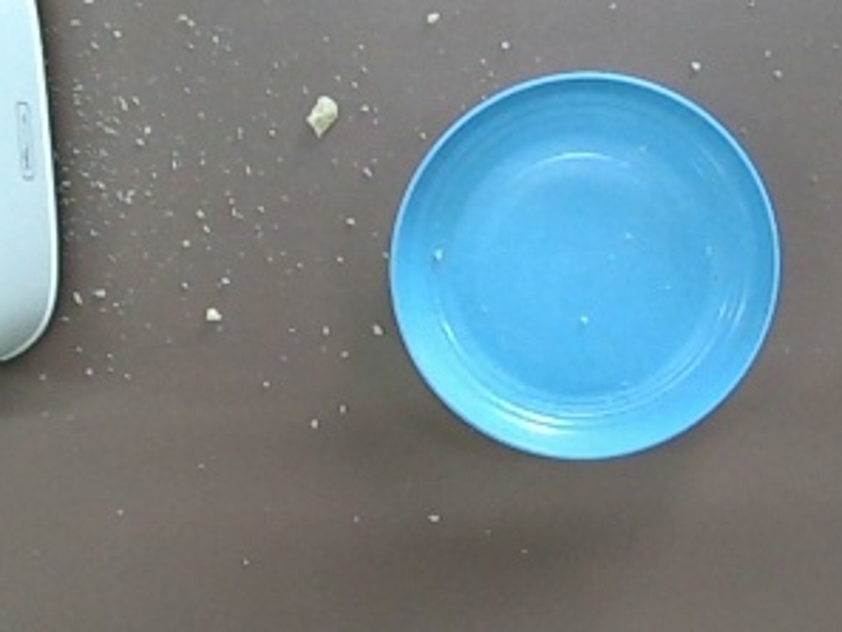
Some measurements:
Operator: In a per-half count of items, which half's total, left or right, does the blue plate at pixel (585,236) add to?
Robot: right
Operator: Does hugging the left side of the frame give more or less clearance from the blue plate at pixel (585,236) than hugging the right side?
Robot: more
